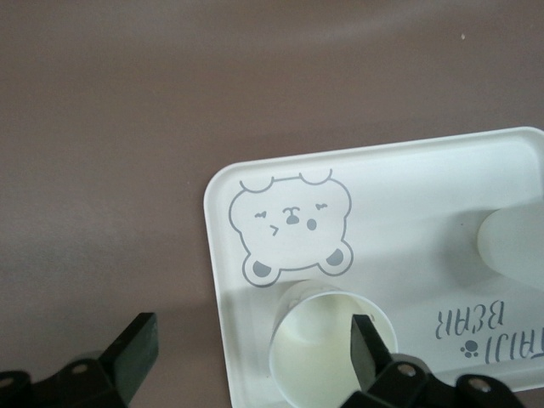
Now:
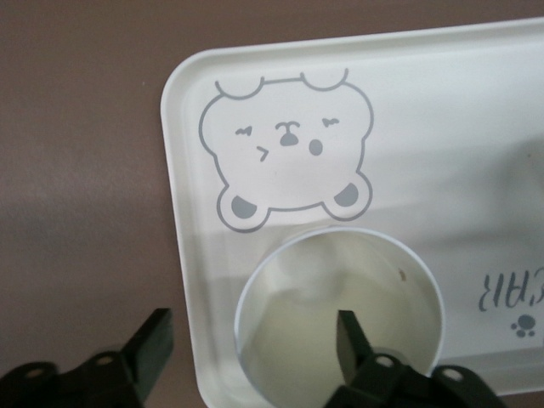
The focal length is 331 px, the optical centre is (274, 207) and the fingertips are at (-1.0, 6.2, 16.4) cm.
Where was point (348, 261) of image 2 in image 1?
[339, 312]
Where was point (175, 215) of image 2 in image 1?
[214, 277]
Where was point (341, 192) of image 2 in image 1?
[331, 255]
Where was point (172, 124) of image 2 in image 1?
[211, 212]
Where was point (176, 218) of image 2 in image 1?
[215, 279]
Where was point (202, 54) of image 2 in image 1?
[232, 166]
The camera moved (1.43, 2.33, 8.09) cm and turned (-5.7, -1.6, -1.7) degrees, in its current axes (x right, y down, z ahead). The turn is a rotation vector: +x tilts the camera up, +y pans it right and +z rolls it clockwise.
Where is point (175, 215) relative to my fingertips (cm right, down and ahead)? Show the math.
In image 1: (214, 277)
Lens distortion: small
Corrected for the turn = (214, 277) rotated by (5.7, 1.6, 1.7) degrees = (223, 241)
Shift in x = 223 - 175 = 48 px
Pixels from centre = 223 - 274 = -51 px
Depth = (focal length * move right - pixels from centre * move ahead) / shift = (331 * 1.43 - (-51) * 8.09) / 48 = (473.33 - (-412.59)) / 48 = 885.92 / 48 = 18.5 cm
Right of the camera = (x - centre x) * depth / focal length = (175 - 274) * 18.5 / 331 = -5.5 cm
Down from the camera = (y - centre y) * depth / focal length = (215 - 207) * 18.5 / 331 = 0.4 cm
From the fingertips = (right, down, depth) - fingertips = (-5.5, 0.4, 18.5) - (-1.0, 6.2, 16.4) = (-4.5, -5.8, 2.1) cm
Would the fingertips close on that exact spot? no
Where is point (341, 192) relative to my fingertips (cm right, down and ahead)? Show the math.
In image 1: (331, 255)
Lens distortion: small
Corrected for the turn = (331, 255) rotated by (5.7, 1.6, 1.7) degrees = (339, 224)
Shift in y = 224 - 192 = 32 px
Pixels from centre = 224 - 207 = 17 px
Depth = (focal length * move down - pixels from centre * move ahead) / shift = (331 * 2.33 - 17 * 8.09) / 32 = (771.23 - 137.53) / 32 = 633.7 / 32 = 19.8 cm
Right of the camera = (x - centre x) * depth / focal length = (341 - 274) * 19.8 / 331 = 4.0 cm
Down from the camera = (y - centre y) * depth / focal length = (192 - 207) * 19.8 / 331 = -0.9 cm
From the fingertips = (right, down, depth) - fingertips = (4.0, -0.9, 19.8) - (-1.0, 6.2, 16.4) = (5.0, -7.1, 3.4) cm
Would the fingertips close on that exact spot? no
